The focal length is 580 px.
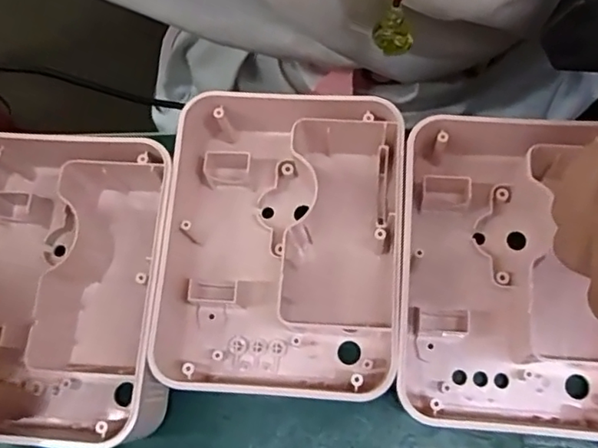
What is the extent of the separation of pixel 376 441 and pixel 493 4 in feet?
0.633

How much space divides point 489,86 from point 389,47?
0.138 m

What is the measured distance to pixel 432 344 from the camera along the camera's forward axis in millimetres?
256

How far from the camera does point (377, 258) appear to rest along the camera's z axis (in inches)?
10.58

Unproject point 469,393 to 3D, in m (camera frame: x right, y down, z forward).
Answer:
(0.074, 0.074, 0.250)

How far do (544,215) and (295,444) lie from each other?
0.493 feet

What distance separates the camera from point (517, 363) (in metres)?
0.249

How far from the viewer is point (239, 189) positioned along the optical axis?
286 mm

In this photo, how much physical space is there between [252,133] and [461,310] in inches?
5.19

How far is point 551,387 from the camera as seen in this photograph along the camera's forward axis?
246 millimetres

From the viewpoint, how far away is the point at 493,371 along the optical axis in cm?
25.2

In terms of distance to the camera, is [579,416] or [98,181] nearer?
[579,416]

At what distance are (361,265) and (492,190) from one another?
0.070 m

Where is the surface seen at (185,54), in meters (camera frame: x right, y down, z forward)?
(-0.084, -0.126, 0.440)

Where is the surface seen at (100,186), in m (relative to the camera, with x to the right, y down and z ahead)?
(-0.097, -0.019, 0.291)

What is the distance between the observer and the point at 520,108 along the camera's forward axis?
392 millimetres

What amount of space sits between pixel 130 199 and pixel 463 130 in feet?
0.544

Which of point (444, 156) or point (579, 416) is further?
point (444, 156)

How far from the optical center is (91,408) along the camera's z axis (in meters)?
0.264

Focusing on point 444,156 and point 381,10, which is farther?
point 444,156

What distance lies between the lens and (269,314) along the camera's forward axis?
269 millimetres
